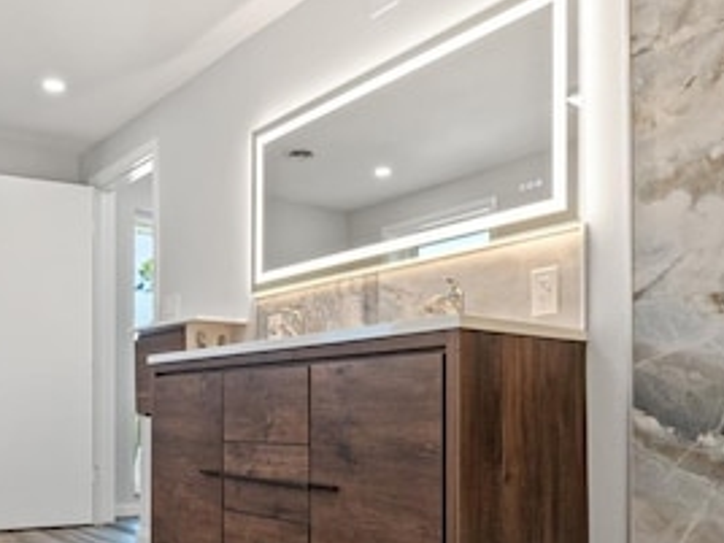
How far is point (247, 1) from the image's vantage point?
345cm

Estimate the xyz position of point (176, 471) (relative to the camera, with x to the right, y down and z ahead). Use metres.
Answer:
(-0.70, 0.75, 2.82)

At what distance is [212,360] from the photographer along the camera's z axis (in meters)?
2.68

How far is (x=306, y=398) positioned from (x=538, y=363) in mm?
650

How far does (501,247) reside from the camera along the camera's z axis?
8.02 ft

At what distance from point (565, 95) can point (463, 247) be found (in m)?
0.51

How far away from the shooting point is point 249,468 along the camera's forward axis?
2.43 meters

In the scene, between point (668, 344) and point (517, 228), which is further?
point (517, 228)

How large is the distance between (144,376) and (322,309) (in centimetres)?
95

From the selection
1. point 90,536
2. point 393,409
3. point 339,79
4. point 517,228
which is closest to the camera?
point 393,409

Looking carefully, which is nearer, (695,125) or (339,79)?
(695,125)

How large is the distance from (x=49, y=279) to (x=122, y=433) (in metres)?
1.08

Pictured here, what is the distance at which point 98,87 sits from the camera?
4.14 metres

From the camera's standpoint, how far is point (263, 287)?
11.0ft

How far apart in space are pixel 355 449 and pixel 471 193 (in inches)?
36.7

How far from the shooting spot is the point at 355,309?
115 inches

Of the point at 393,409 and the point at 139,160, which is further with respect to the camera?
the point at 139,160

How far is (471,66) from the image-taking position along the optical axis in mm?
2647

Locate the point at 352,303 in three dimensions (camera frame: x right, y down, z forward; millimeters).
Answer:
(-46, 133, 2936)

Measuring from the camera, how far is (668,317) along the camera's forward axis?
2020 mm

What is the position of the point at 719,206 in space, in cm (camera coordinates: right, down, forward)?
(82, -13, 198)

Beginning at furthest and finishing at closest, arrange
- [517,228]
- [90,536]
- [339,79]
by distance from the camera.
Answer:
[90,536], [339,79], [517,228]

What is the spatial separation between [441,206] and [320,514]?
3.51ft
